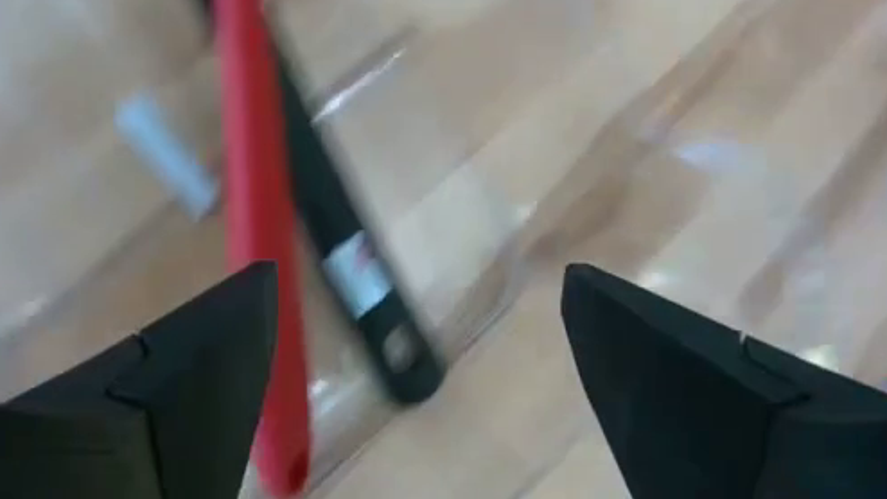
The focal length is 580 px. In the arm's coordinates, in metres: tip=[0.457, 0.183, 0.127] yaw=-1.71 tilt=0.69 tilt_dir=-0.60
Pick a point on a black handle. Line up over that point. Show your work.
Black handle: pixel (327, 245)
Spot straight below the gripper: (299, 312)
Gap right in the image ~ 0.002 m
Gap up in the image ~ 0.020 m
Image right, in the arm's axes = (cos(yaw), sin(yaw)) = (cos(-1.71), sin(-1.71)) = (-0.139, -0.990)
Image up, in the arm's axes = (-sin(yaw), cos(yaw)) = (0.990, -0.139)
Move = gap right * image right + gap up * image up = 0.002 * (-0.139, -0.990) + 0.020 * (0.990, -0.139) = (0.020, -0.005) m
Goal = tip + move = (0.457, 0.183) + (0.020, -0.005) = (0.477, 0.178) m
Length of the move = sqrt(0.020**2 + (-0.005)**2) = 0.021 m
Lined up to begin with (within 0.02 m)? 0.021 >= 0.02, so no
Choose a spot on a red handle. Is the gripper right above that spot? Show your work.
Red handle: pixel (245, 142)
Spot straight below the gripper: (299, 312)
Gap right in the image ~ -0.028 m
Gap up in the image ~ 0.043 m
Image right, in the arm's axes = (cos(yaw), sin(yaw)) = (cos(-1.71), sin(-1.71)) = (-0.139, -0.990)
Image up, in the arm's axes = (-sin(yaw), cos(yaw)) = (0.990, -0.139)
Move = gap right * image right + gap up * image up = -0.028 * (-0.139, -0.990) + 0.043 * (0.990, -0.139) = (0.046, 0.022) m
Goal = tip + move = (0.457, 0.183) + (0.046, 0.022) = (0.503, 0.205) m
Length of the move = sqrt(0.046**2 + 0.022**2) = 0.051 m
Lined up (within 0.02 m)? 0.051 >= 0.02, so no
